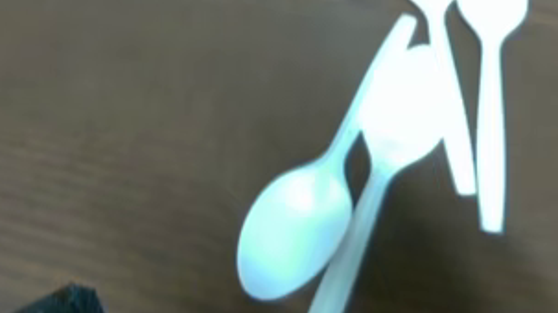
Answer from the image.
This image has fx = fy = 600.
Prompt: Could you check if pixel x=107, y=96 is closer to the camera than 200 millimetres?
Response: no

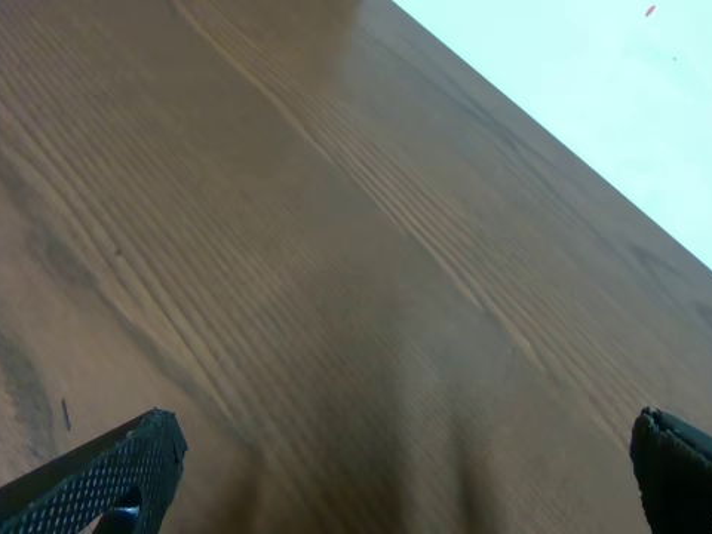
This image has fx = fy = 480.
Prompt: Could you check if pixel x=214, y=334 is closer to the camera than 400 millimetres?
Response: yes

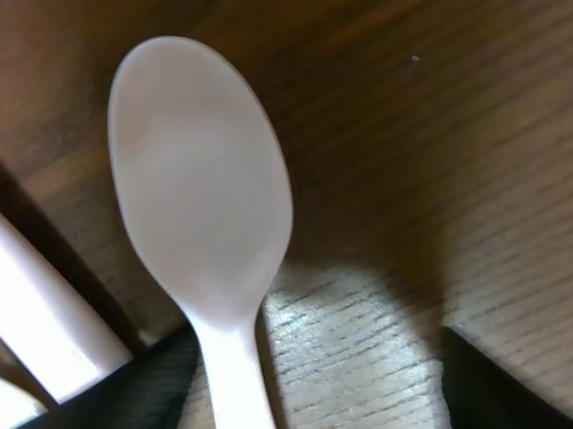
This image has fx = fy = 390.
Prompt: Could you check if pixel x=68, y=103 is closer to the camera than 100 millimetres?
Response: yes

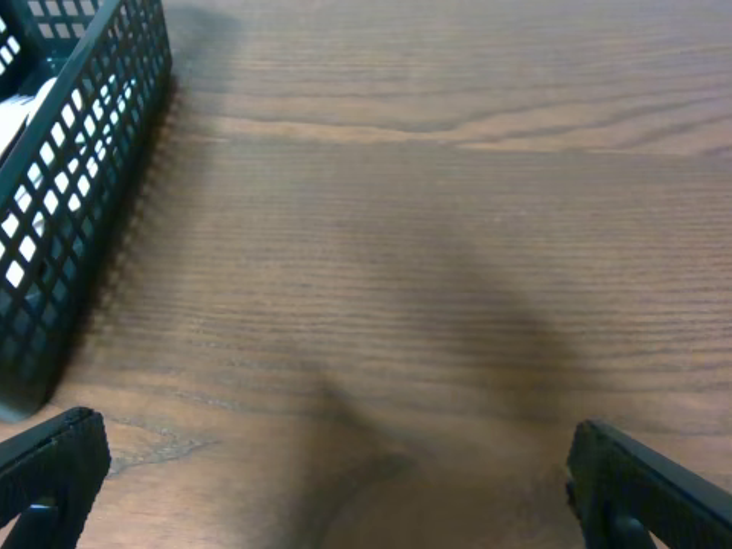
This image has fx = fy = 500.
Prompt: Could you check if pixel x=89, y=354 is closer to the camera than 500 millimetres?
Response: yes

